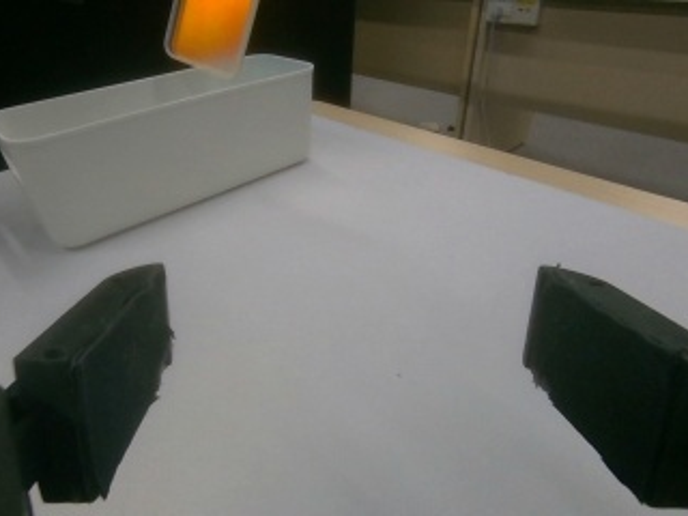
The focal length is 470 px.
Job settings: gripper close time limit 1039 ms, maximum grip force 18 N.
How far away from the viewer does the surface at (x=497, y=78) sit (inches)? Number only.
67.7

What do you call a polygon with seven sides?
A heptagon

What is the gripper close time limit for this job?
The gripper close time limit is 1039 ms.

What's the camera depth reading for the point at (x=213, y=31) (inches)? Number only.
15.4

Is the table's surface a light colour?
Yes, the table's surface is a pale whitish colour.

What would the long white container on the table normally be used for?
Storing or organizing small items

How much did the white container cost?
Can't tell from the photo

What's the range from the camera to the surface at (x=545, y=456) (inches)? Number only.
8.6

